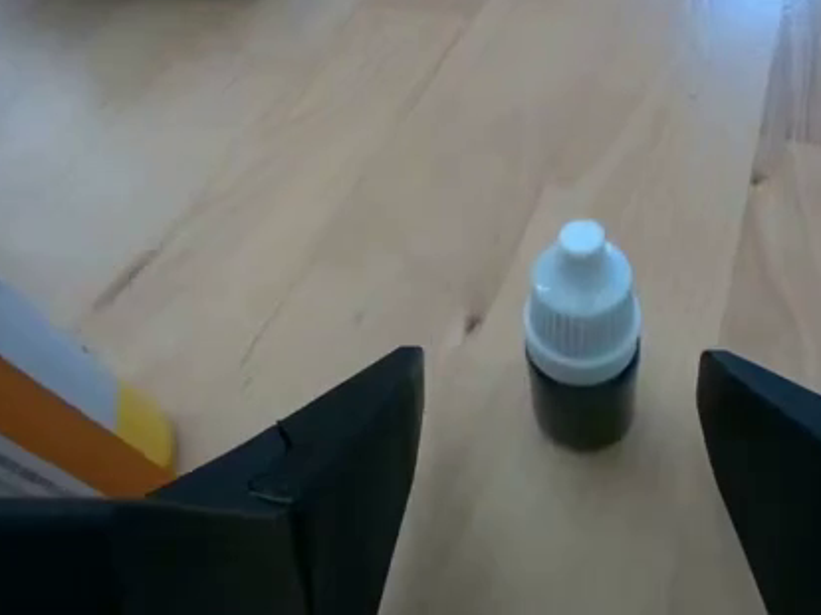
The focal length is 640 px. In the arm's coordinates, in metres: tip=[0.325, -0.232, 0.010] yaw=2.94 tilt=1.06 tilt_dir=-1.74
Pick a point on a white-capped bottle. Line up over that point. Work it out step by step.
White-capped bottle: pixel (584, 320)
Going straight down, the gripper lands at: (559, 375)
Error right in the picture ≈ 0.002 m
Error up in the picture ≈ -0.005 m (as if seen from straight overhead; perspective puts the point's pixel above the landing spot)
Picture right, in the arm's axes = (cos(yaw), sin(yaw)) = (cos(2.94), sin(2.94)) = (-0.980, 0.200)
Picture up, in the arm's axes = (-sin(yaw), cos(yaw)) = (-0.200, -0.980)
Move = error right · picture right + error up · picture up = 0.002 · (-0.980, 0.200) + (-0.005) · (-0.200, -0.980) = (-0.001, 0.005) m
New position = tip + move = (0.325, -0.232) + (-0.001, 0.005) = (0.324, -0.227) m
Distance to move = √((-0.001)² + 0.005²) = 0.005 m
Lined up already (within 0.02 m)? 0.005 < 0.02, so yes
